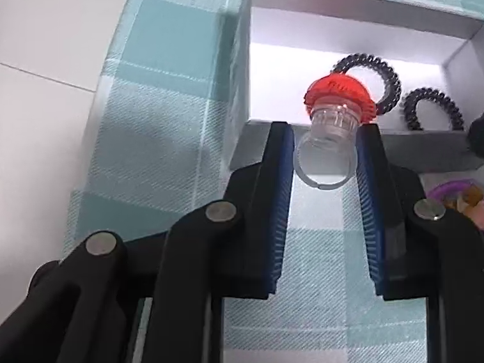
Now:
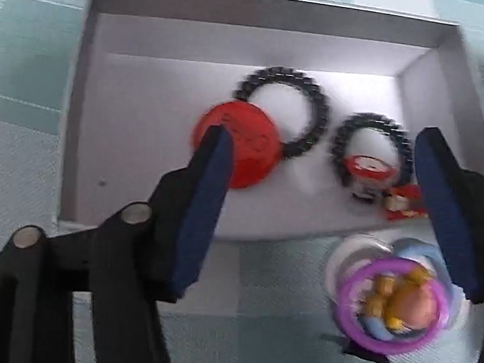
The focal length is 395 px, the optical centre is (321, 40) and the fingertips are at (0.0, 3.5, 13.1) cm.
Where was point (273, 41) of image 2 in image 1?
[359, 33]
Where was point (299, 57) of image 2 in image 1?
[376, 46]
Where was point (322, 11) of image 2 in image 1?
[394, 7]
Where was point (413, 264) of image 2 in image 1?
[474, 186]
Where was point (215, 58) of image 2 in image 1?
[318, 46]
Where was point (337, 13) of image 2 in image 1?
[403, 9]
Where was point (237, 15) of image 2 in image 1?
[338, 10]
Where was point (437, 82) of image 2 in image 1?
[474, 68]
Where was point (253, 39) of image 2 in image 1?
[346, 30]
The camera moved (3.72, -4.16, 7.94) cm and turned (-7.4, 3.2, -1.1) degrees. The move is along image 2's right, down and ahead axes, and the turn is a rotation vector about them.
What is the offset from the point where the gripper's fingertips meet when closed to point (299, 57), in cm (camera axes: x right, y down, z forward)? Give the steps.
Same point in image 1: (376, 46)
Lens distortion: small
Corrected for the turn = (376, 46) rotated by (7.4, -3.2, 1.1) degrees = (354, -4)
Disparity in y = -4 − 57 = -61 px
Pixels from centre = -4 − 40 = -44 px
Depth = (focal length × move down − pixels from centre × move ahead) / disparity = (395 × (-4.16) − (-44) × 7.94) / (-61) = (-1643.2 − (-349.36)) / (-61) = -1293.84 / (-61) = 21.2 cm
Right of the camera = (x − centre x) × depth / focal length = (299 − 321) × 21.2 / 395 = -1.2 cm
Down from the camera = (y − centre y) × depth / focal length = (57 − 40) × 21.2 / 395 = 0.9 cm
Offset = (right, down, depth) − fingertips = (-1.2, 0.9, 21.2) − (0.0, 3.5, 13.1) = (-1.2, -2.6, 8.1) cm
Between the fingers? no
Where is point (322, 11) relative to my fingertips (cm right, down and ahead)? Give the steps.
Same point in image 1: (394, 7)
Lens distortion: small
Corrected for the turn = (394, 7) rotated by (7.4, -3.2, 1.1) degrees = (374, -43)
Disparity in y = -43 − 11 = -54 px
Pixels from centre = -43 − 40 = -83 px
Depth = (focal length × move down − pixels from centre × move ahead) / disparity = (395 × (-4.16) − (-83) × 7.94) / (-54) = (-1643.2 − (-659.02)) / (-54) = -984.18 / (-54) = 18.2 cm
Right of the camera = (x − centre x) × depth / focal length = (322 − 321) × 18.2 / 395 = 0.0 cm
Down from the camera = (y − centre y) × depth / focal length = (11 − 40) × 18.2 / 395 = -1.3 cm
Offset = (right, down, depth) − fingertips = (0.0, -1.3, 18.2) − (0.0, 3.5, 13.1) = (0.0, -4.8, 5.1) cm
Between the fingers? no
